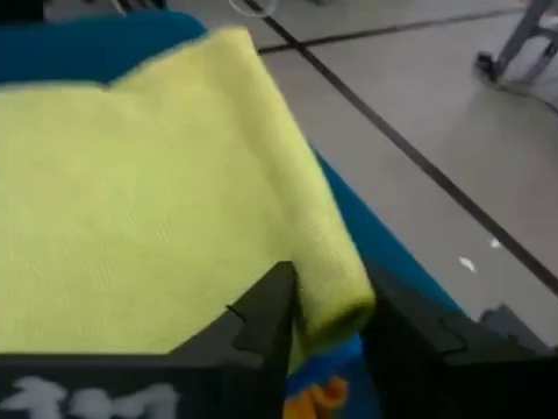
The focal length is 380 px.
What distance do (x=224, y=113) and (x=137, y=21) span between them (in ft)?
0.38

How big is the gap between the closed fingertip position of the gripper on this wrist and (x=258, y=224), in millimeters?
28

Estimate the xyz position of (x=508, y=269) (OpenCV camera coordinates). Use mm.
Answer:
(834, 217, 1341)

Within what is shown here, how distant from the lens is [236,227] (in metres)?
0.13

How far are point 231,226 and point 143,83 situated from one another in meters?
0.09

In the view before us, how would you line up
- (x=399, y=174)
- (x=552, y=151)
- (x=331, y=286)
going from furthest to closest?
(x=552, y=151) → (x=399, y=174) → (x=331, y=286)

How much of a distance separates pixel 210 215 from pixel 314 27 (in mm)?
2333

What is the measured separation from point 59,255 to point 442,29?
9.440 ft

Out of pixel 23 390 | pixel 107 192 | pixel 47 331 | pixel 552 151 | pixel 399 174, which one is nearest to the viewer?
pixel 23 390

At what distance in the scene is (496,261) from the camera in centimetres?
135.5

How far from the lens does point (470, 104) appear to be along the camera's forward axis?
1.97m

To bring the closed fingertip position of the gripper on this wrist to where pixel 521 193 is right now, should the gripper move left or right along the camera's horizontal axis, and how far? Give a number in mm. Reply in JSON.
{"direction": "right", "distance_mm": 1041}

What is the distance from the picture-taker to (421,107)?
6.191ft

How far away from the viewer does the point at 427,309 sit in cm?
7.3

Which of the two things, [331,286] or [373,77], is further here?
[373,77]

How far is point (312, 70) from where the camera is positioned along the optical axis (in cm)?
195.4

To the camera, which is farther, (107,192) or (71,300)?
(107,192)

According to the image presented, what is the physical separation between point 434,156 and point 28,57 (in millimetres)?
1684

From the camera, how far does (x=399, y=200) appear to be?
1.46 m

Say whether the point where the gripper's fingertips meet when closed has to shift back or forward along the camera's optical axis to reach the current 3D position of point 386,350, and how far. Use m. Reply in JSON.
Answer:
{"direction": "back", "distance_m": 0.028}

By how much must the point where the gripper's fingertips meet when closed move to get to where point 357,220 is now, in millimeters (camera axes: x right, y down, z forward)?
(20, -14, 51)

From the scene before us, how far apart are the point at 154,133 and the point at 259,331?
115mm

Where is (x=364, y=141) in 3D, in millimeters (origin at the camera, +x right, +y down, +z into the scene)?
(376, -299, 1653)

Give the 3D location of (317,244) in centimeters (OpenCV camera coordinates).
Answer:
(1.0, 0.9, 9.8)

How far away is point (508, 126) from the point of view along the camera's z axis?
190.4cm

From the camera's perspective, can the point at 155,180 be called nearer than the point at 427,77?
Yes

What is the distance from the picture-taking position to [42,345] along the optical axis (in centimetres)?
11.1
